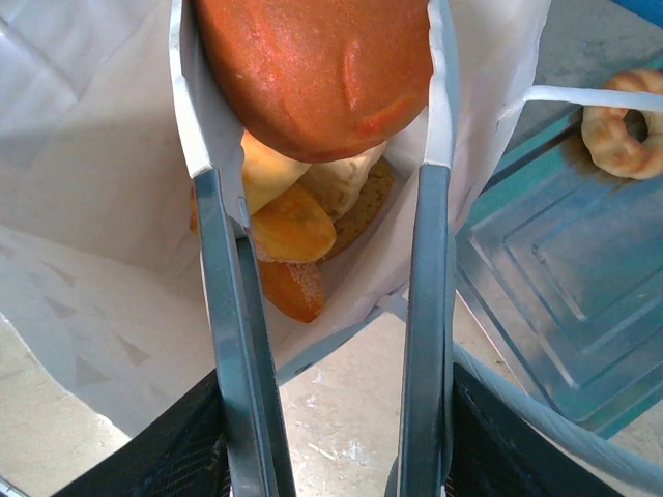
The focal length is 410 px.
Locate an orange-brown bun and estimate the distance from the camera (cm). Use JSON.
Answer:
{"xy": [312, 62], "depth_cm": 11.1}

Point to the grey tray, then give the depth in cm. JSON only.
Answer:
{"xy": [549, 281], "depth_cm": 38.2}

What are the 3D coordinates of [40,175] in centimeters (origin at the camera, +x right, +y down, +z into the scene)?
(-12.2, -3.0, 16.8)

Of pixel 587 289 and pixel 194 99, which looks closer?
pixel 194 99

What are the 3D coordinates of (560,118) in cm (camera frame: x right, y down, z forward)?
(23.1, -12.8, 40.5)

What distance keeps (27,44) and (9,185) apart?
5.2 centimetres

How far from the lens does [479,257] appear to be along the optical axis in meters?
0.384

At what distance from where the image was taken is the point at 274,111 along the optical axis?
0.117 m

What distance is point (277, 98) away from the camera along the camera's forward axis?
11.5cm

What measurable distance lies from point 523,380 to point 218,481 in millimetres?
355

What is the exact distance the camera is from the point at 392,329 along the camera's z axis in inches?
14.68

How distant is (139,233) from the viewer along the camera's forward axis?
253 millimetres

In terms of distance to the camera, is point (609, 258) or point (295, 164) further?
point (609, 258)

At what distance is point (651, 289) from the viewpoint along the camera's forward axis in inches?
15.11

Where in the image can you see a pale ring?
[621,140]

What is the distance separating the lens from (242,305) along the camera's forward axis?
0.274 ft

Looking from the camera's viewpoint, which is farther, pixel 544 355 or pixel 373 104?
pixel 544 355

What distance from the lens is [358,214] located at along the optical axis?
363 millimetres

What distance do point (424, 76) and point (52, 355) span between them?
0.453ft

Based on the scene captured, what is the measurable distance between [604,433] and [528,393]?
0.074 meters
